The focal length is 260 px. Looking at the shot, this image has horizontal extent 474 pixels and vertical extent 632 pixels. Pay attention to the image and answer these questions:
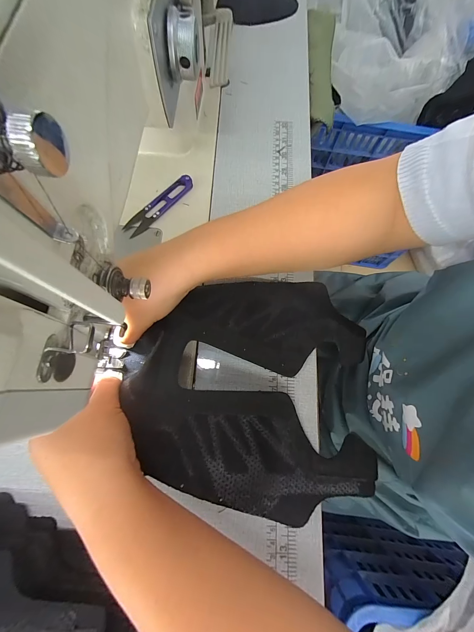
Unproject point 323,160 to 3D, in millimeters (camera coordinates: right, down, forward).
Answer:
(223, -400, 663)

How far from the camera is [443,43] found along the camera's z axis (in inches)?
21.51

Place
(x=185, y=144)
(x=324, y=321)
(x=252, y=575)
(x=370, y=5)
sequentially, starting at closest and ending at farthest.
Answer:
(x=252, y=575) → (x=324, y=321) → (x=185, y=144) → (x=370, y=5)

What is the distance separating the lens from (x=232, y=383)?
0.263 m

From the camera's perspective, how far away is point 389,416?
27.7cm

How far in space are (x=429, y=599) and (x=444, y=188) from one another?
569 mm

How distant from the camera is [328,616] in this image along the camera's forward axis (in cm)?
16.9

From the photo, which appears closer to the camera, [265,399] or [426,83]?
[265,399]

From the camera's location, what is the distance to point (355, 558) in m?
0.449

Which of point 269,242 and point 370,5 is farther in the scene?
point 370,5

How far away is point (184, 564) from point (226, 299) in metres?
0.195

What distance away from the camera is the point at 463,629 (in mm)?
309

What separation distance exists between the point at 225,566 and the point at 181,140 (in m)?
0.418

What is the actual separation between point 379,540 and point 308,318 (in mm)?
536

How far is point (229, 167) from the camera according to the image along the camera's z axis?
0.334 meters

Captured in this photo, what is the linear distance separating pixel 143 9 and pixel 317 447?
35.3cm

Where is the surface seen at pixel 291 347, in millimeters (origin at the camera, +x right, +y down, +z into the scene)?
(56, 33, 263)

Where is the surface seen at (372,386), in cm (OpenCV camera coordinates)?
(17.5, 9.1, 33.2)

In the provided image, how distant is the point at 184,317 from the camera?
0.237 m

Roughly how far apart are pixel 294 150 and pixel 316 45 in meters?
0.235

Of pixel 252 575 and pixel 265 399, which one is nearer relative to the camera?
pixel 252 575

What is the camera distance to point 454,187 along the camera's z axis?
18.4cm

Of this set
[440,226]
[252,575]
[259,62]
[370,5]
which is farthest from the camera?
[370,5]
